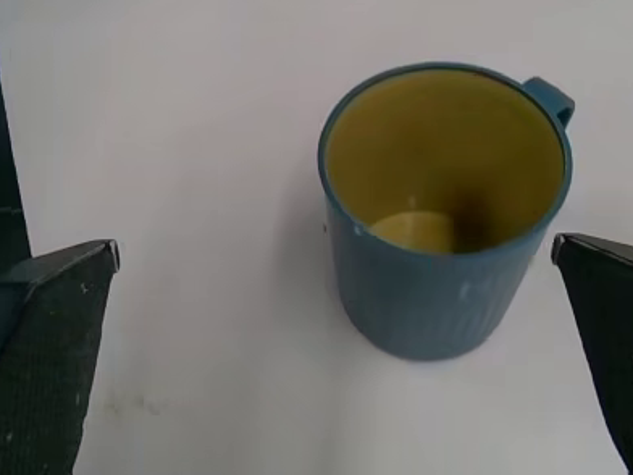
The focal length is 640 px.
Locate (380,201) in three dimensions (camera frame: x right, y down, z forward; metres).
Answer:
(0.026, -0.016, 0.268)

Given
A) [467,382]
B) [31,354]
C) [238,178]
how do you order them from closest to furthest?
1. [31,354]
2. [467,382]
3. [238,178]

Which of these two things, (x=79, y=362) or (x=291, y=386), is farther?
(x=291, y=386)

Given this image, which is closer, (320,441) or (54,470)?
(54,470)

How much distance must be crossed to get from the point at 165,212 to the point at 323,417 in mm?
120

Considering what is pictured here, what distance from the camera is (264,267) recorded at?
0.28 meters

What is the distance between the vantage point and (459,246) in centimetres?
27.2

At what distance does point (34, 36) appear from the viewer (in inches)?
14.40

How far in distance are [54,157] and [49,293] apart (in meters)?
0.27

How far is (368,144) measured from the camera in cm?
23.1

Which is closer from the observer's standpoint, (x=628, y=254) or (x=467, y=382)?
(x=628, y=254)

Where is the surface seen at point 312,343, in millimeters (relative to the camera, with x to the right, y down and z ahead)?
(-2, 42, 261)

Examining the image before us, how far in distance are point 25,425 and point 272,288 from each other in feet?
0.67

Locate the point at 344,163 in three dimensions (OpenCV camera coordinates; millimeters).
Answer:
(10, -26, 222)

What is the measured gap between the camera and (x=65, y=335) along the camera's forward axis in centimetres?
8.1

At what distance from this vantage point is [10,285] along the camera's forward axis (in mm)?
70

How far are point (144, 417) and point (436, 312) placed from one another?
12.1 cm

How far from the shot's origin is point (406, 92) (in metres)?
0.22

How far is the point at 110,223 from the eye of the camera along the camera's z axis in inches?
11.62

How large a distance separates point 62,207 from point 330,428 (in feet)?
0.54

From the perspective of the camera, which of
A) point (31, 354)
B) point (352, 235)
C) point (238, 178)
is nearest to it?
point (31, 354)

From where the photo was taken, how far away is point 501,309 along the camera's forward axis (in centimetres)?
22.7

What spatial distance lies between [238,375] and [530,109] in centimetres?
14.8
